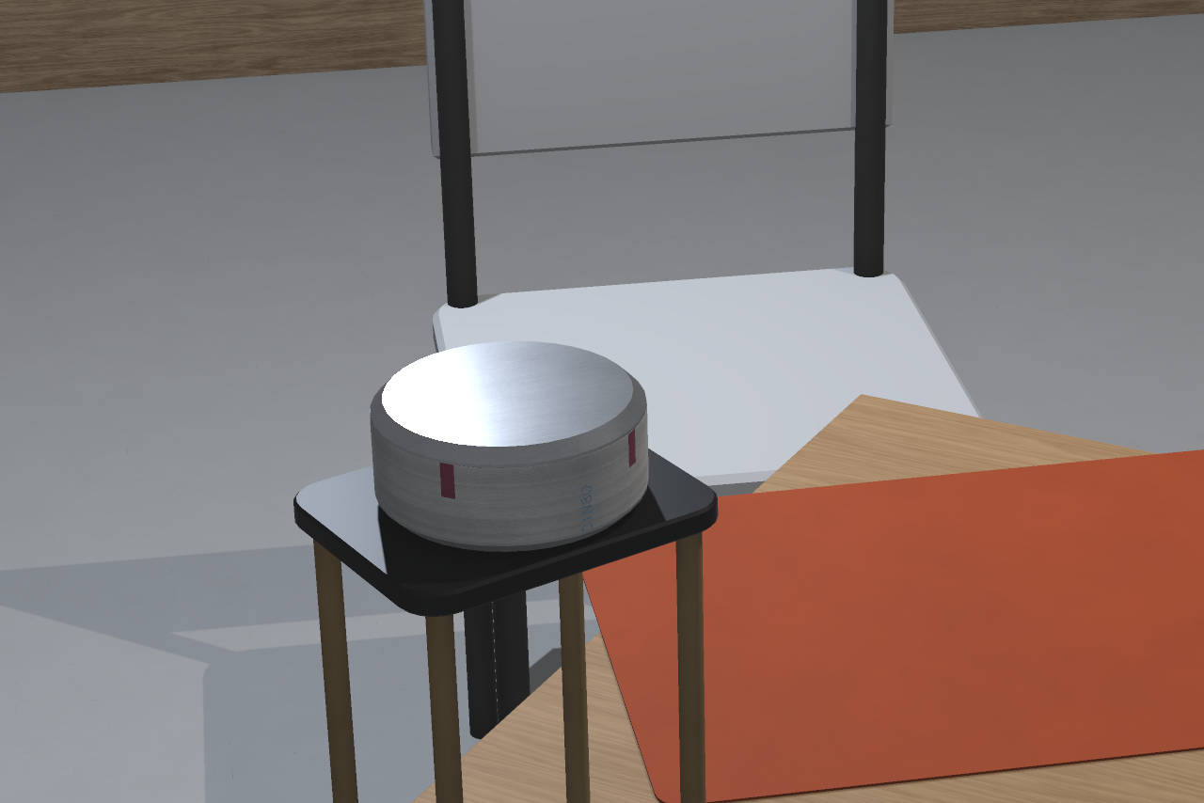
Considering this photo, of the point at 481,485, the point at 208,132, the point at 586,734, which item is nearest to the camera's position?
the point at 481,485

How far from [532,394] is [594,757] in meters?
0.40

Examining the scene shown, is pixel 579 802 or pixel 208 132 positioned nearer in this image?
pixel 579 802

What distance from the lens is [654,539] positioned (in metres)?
0.91

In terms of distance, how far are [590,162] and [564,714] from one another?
338.9 centimetres

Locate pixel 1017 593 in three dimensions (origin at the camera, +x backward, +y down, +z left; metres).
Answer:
(-1.395, 0.090, -0.195)

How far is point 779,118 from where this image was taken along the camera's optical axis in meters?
2.70

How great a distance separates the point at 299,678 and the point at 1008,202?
1.55 meters

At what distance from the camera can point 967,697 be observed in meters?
1.31

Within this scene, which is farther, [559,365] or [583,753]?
[583,753]

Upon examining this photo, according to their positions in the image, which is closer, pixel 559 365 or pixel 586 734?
pixel 559 365

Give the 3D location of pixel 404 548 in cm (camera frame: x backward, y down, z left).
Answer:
(-89.4, 4.4, 5.9)

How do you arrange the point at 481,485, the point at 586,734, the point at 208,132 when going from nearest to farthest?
the point at 481,485 → the point at 586,734 → the point at 208,132

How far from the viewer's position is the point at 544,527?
88.4 cm

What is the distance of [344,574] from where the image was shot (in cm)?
323.3

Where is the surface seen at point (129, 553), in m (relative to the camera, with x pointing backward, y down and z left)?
(-3.290, 0.168, 0.523)

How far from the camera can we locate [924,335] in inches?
103.86

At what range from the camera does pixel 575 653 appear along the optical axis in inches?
39.59

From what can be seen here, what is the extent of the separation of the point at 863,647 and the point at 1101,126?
321.1 centimetres

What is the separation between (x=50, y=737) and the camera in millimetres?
2939

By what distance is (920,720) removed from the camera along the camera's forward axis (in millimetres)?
1294

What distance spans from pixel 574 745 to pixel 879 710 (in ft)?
1.02
